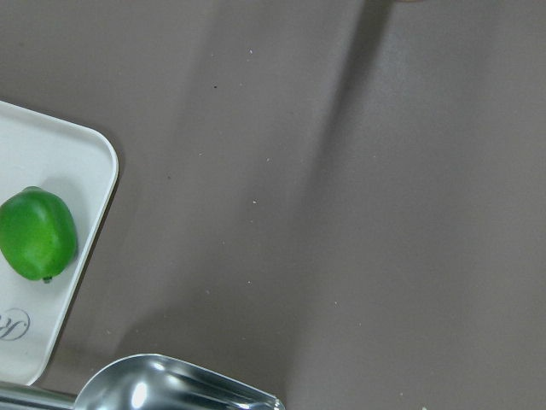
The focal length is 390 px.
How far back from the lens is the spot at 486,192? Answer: 31.2 cm
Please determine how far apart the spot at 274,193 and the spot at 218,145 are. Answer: 6.2 cm
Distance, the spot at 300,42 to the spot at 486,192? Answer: 19.6 cm
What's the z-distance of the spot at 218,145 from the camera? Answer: 33.1 cm
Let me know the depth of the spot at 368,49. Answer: 33.3 cm
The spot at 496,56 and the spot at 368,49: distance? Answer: 10.5 cm
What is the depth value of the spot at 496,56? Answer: 32.5 cm
